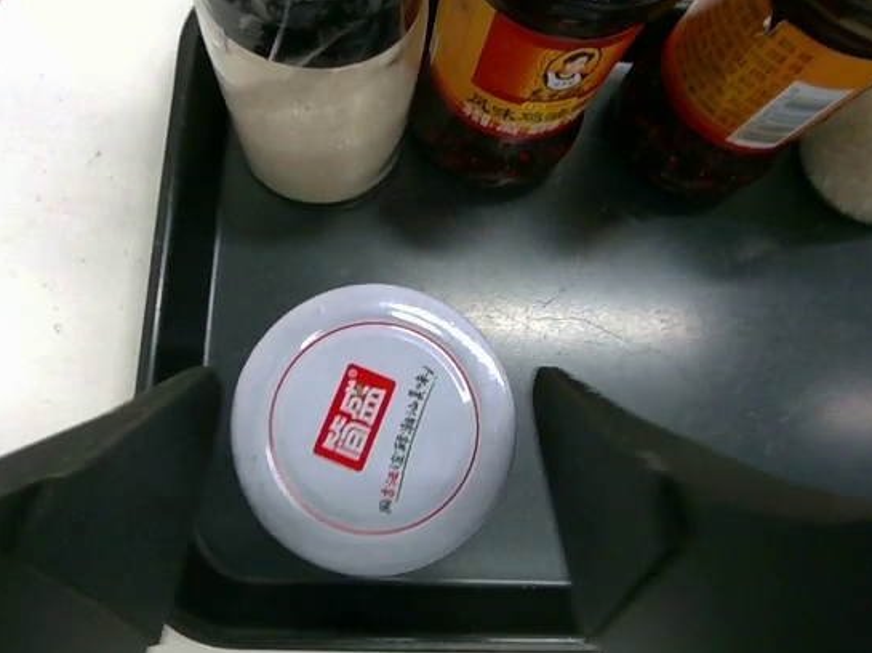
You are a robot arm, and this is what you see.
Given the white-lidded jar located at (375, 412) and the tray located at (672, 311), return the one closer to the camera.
The white-lidded jar.

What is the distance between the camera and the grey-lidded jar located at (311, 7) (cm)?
Roughly 13.9cm.

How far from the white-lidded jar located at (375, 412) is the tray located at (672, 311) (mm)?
Roughly 164mm.

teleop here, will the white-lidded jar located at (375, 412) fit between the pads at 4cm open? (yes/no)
No.

